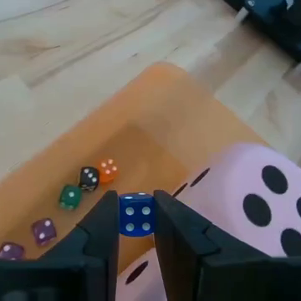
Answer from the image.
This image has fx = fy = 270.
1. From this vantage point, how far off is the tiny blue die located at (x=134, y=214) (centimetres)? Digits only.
10.1
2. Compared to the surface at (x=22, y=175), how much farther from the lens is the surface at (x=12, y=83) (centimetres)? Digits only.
3.1
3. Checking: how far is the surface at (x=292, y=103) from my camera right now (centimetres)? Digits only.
35.2
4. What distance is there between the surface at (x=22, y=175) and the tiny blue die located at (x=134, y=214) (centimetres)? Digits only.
11.9
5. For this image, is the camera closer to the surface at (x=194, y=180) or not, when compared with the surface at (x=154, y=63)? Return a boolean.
true
